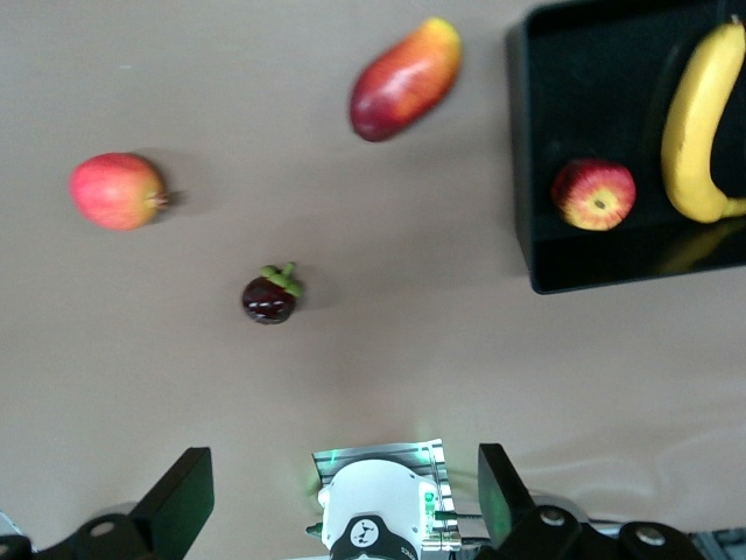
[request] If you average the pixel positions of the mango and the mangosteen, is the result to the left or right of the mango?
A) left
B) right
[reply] A
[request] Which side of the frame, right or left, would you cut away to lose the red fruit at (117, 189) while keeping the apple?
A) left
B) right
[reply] A
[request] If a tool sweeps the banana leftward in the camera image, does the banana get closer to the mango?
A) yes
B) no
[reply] A
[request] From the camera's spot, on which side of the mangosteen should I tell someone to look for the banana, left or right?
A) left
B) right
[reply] B
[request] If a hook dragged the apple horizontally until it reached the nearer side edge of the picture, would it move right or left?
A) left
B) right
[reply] B
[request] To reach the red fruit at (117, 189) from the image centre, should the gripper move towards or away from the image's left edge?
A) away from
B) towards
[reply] B
